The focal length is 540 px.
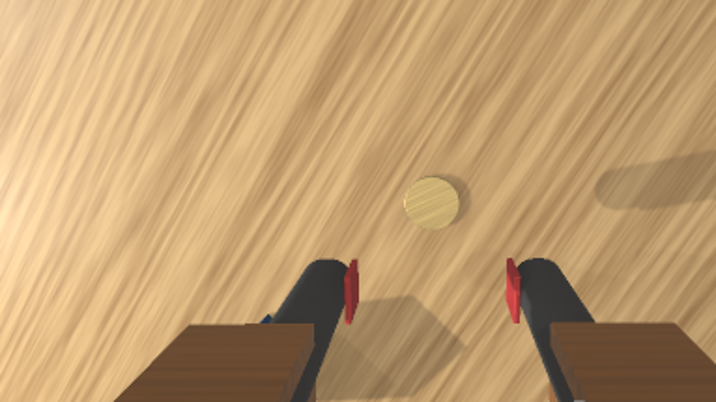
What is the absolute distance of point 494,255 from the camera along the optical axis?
0.594 feet

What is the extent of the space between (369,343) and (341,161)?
65 millimetres

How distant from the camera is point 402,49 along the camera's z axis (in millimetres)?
170

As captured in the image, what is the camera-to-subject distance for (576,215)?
17.3cm

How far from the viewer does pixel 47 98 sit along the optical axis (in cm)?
19.3

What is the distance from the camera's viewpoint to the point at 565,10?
0.158 metres

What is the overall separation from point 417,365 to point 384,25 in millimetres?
117

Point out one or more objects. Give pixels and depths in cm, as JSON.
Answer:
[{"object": "coin", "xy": [432, 202], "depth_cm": 17.8}]

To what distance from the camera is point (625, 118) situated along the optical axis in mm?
163

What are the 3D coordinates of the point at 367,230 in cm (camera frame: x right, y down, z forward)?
(0.4, 1.0, 18.6)

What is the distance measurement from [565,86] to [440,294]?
0.267ft

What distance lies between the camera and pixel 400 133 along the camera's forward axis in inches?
6.94

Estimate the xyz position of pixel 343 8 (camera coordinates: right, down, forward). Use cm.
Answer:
(-0.4, -6.1, 17.0)

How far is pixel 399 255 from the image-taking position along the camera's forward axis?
0.612ft
